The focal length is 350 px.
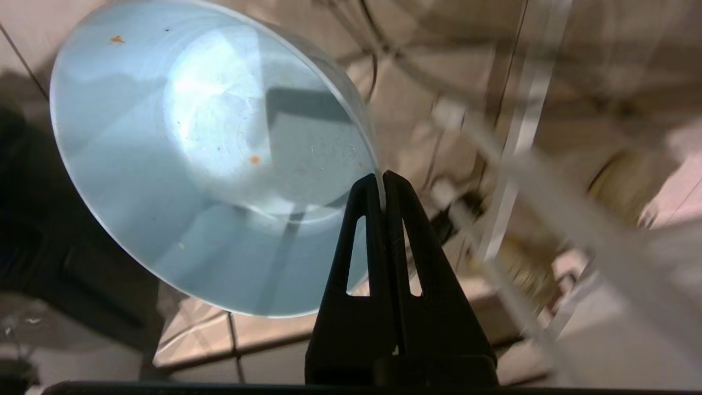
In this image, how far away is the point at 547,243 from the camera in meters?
0.87

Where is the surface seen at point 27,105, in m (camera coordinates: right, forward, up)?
(-0.374, 0.405, 0.111)

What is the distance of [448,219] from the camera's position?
693mm

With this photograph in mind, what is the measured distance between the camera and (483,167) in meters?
0.64

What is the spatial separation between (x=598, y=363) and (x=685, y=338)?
205 millimetres

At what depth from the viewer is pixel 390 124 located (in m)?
0.54

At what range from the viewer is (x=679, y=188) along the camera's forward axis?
2.635 ft

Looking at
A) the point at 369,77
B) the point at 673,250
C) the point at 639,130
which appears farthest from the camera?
the point at 639,130

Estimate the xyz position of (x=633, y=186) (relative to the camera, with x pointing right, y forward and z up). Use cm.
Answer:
(61.7, 74.8, 3.0)

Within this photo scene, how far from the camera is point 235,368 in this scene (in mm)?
884

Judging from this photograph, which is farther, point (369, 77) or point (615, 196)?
point (615, 196)

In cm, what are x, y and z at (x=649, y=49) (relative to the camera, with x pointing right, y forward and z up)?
(48.9, 55.9, 24.7)

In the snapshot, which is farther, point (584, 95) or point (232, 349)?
point (232, 349)

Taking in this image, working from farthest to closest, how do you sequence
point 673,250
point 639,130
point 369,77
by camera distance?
point 639,130 → point 369,77 → point 673,250

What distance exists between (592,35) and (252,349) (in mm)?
933

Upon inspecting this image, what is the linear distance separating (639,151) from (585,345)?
50.7 centimetres

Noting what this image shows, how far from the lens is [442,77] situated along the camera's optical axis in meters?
0.51

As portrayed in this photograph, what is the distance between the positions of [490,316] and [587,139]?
0.64 m

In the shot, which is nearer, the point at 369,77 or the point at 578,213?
the point at 578,213

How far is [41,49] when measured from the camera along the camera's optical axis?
37.5cm

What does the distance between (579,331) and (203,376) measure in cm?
84.2

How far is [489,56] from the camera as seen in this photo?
50.5 centimetres

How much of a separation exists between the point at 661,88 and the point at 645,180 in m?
0.23
